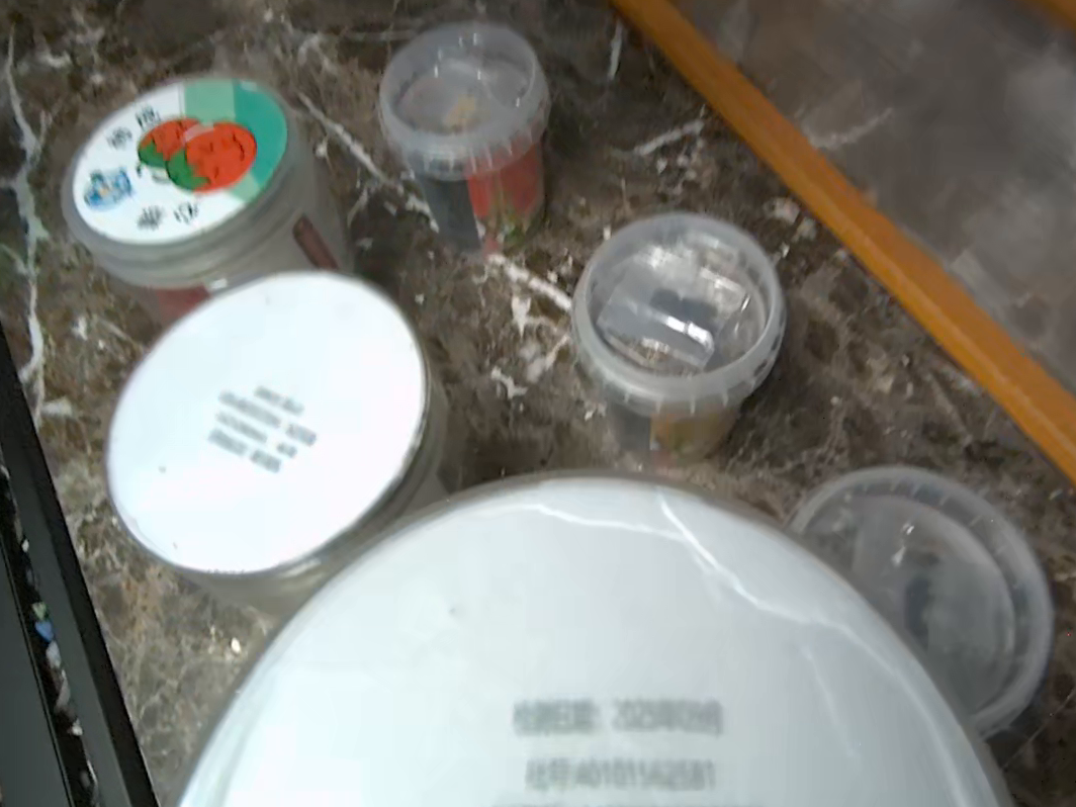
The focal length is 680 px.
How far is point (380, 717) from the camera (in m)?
0.07
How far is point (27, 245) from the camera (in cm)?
35.1
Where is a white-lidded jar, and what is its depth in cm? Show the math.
Pixel: (199, 204)
Opposite edges: (71, 231), (314, 160)
Span in the image = √((314 − 71)² + (231 − 160)²) = 253 px
Physical span ≈ 8.3 cm
Depth = focal length × physical span / span in the image = 680 × 8.3 / 253 = 22.3 cm
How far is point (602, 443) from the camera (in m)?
0.28
